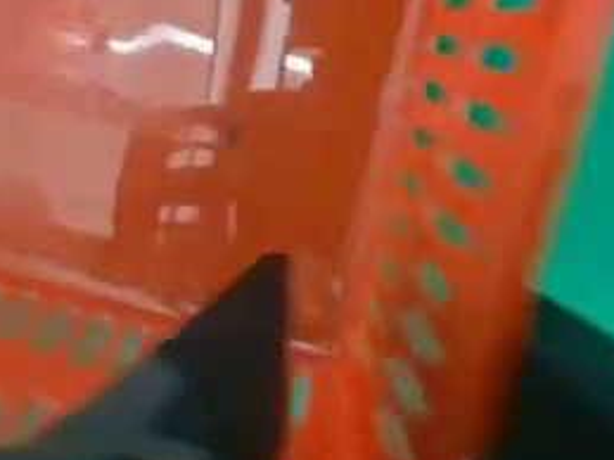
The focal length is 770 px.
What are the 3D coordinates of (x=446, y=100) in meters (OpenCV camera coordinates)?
(0.019, -0.018, 0.103)

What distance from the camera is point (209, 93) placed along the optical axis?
0.125m

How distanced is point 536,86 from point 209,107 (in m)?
0.064

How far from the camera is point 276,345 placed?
8.9 cm

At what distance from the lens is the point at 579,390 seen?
0.069m

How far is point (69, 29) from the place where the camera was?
0.124 metres

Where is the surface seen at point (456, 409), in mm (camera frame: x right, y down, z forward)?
(16, 19, 82)

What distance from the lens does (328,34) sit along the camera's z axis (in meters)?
0.120

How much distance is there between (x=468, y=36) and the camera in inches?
3.89

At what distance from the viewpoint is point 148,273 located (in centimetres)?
13.4

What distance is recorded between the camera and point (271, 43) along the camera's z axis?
0.122 meters

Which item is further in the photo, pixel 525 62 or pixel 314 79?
pixel 314 79

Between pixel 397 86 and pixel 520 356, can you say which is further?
pixel 397 86

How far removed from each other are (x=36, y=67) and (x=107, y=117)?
0.015 metres

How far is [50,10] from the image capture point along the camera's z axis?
12.3cm

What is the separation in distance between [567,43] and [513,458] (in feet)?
0.145

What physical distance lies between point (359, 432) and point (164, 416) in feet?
0.173

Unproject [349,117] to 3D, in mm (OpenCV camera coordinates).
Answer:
(7, -18, 123)

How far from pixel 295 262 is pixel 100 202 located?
0.114 ft

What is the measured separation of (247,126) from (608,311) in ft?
0.222

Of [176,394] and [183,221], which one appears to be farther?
[183,221]
